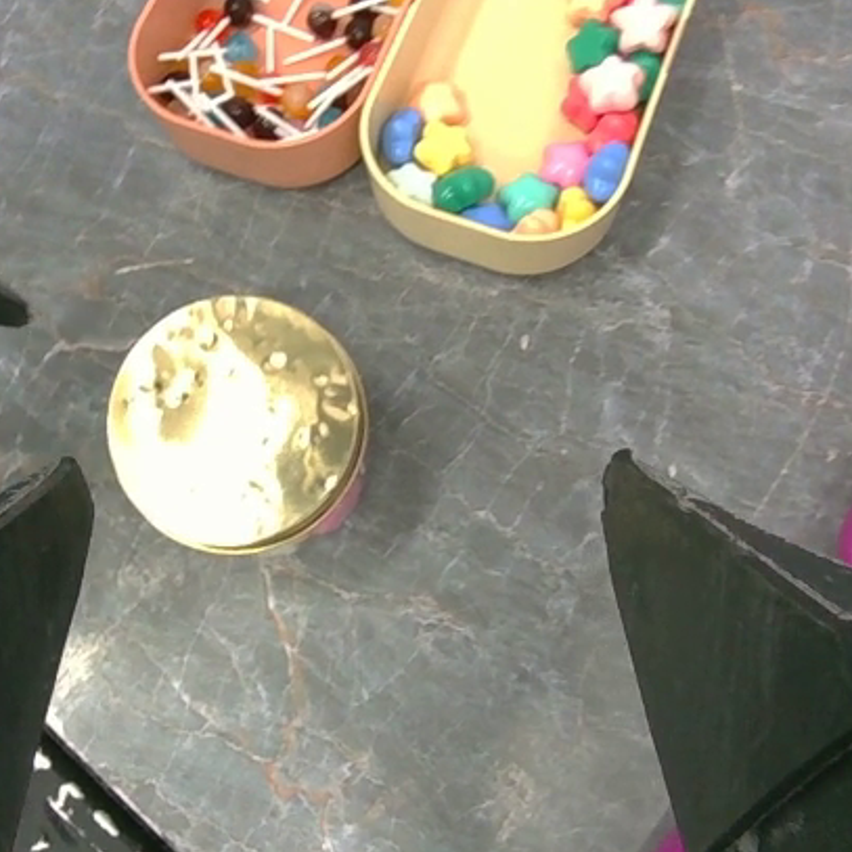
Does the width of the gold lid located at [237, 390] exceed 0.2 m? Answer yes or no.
no
